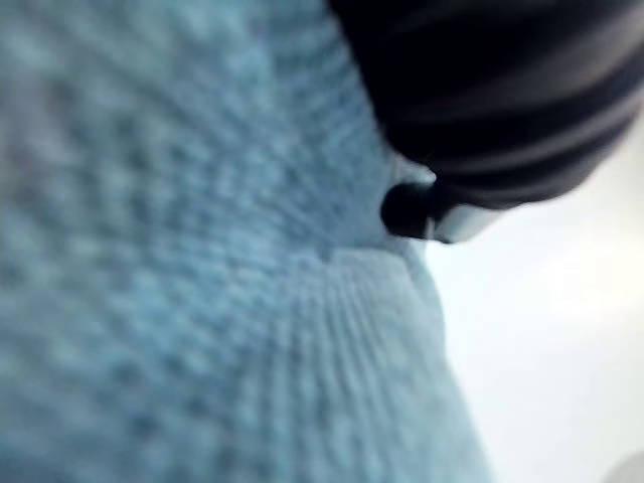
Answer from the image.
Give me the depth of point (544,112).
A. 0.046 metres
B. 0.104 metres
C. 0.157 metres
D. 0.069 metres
A. 0.046 metres
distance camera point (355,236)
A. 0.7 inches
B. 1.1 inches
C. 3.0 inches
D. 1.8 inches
C. 3.0 inches
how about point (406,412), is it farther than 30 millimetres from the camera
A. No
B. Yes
B. Yes
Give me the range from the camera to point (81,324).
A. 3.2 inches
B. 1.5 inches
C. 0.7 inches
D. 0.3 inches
B. 1.5 inches
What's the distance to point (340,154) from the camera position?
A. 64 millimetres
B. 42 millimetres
A. 64 millimetres
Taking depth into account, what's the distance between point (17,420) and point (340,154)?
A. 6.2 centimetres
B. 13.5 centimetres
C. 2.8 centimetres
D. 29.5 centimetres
A. 6.2 centimetres
